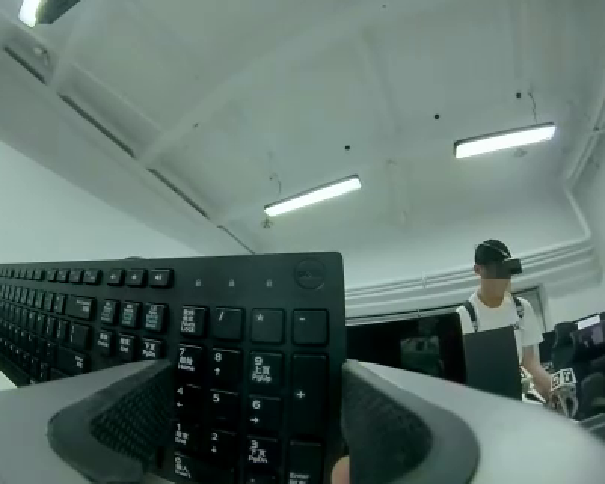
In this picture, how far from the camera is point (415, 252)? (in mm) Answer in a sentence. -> Point (415, 252) has a depth from the camera of 3174mm.
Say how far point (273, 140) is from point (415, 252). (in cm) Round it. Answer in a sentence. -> The segment joining point (273, 140) and point (415, 252) has a length of 242cm.
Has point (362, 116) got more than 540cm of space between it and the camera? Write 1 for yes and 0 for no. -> 0
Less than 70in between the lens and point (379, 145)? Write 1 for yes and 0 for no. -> 0
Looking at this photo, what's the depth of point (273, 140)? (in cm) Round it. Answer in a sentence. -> From where the picture was taken, point (273, 140) is about 263cm away.
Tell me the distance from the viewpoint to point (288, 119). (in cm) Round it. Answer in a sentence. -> Point (288, 119) is at a depth of 241cm.
